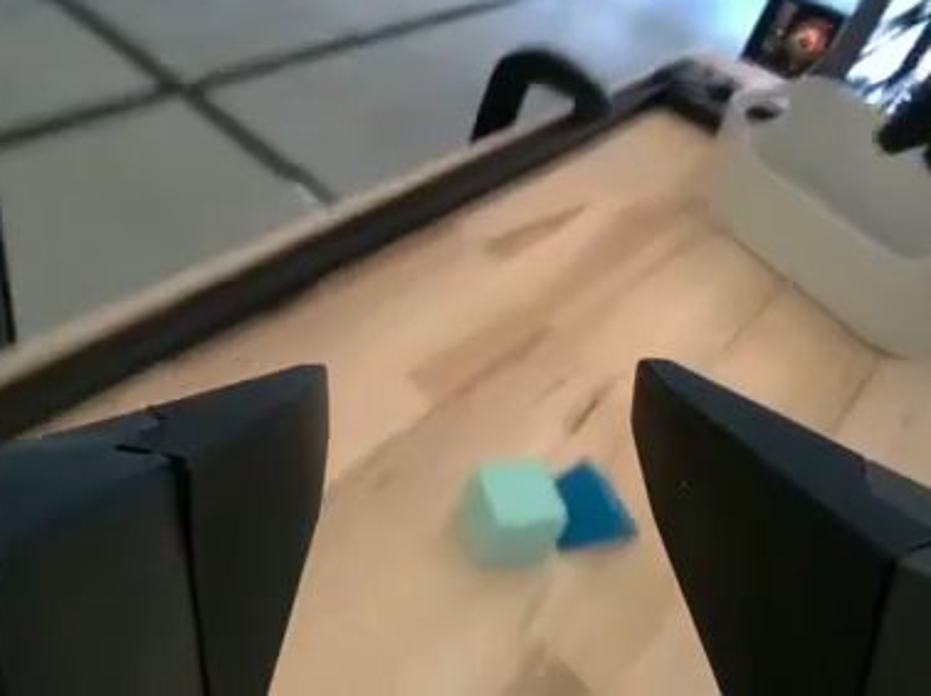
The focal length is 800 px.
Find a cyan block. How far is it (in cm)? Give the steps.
Pixel: (514, 514)
Opposite edges: (463, 512), (566, 512)
Span in pixels = 566 - 463 = 103 px
Real span ≈ 4.1 cm
Distance = focal length * real span / span in pixels = 800 * 4.1 / 103 = 31.8 cm
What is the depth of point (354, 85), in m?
2.387
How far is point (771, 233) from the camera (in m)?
0.523
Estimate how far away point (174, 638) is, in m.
0.056
